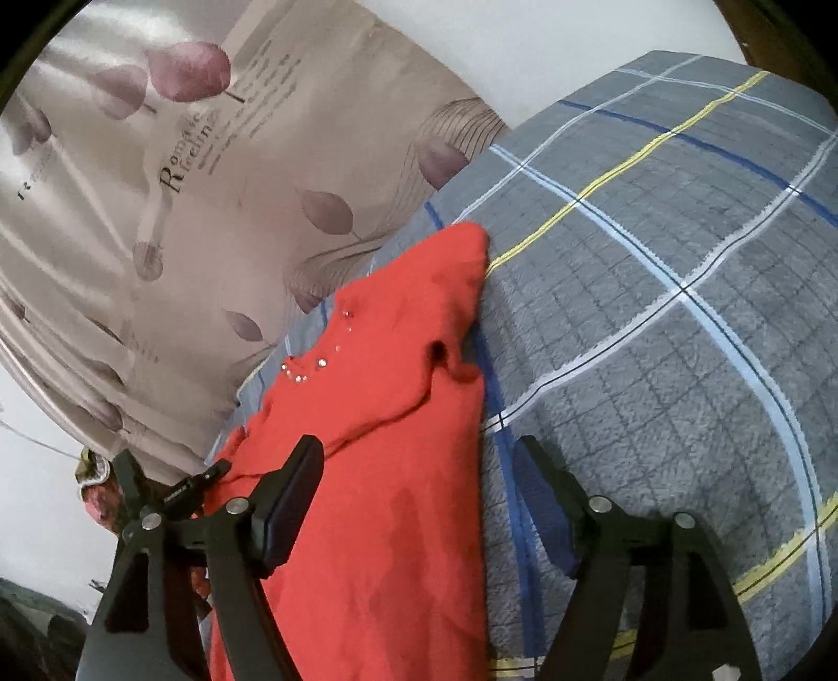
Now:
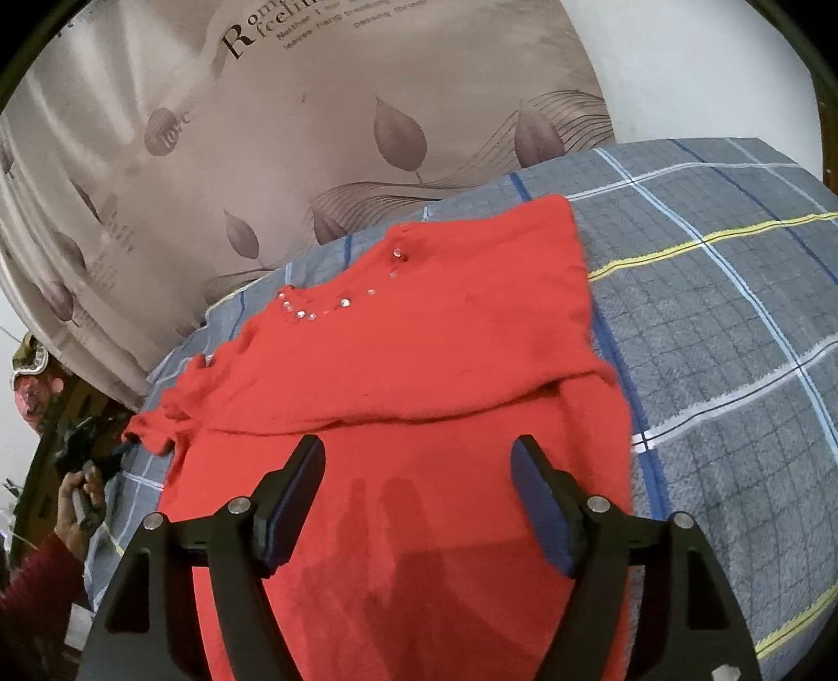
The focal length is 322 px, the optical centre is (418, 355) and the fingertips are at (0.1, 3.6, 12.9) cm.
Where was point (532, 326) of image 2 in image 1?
[428, 344]
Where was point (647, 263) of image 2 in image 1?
[522, 249]
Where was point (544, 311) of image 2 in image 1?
[436, 329]
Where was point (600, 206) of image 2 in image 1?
[492, 206]
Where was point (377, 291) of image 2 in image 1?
[341, 346]
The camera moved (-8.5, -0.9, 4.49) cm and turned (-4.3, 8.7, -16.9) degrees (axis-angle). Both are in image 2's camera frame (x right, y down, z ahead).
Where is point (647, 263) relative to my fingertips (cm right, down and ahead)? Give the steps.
Match in image 1: (522, 249)
Lens distortion: too large to triangulate
Depth by eye: about 15.8 cm
Right of the camera: about 14.4 cm
Down from the camera: about -5.8 cm
From the fingertips = (right, down, depth) - fingertips = (14.4, -5.8, 15.8) - (0.1, 3.6, 12.9) = (14.3, -9.4, 2.9) cm
Between the fingers? no
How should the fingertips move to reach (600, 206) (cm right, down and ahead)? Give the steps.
Match in image 1: (492, 206)
Lens distortion: too large to triangulate
Depth by eye: about 21.4 cm
Right of the camera: about 15.1 cm
Down from the camera: about -12.3 cm
From the fingertips = (right, down, depth) - fingertips = (15.1, -12.3, 21.4) - (0.1, 3.6, 12.9) = (15.0, -15.9, 8.5) cm
Between the fingers? no
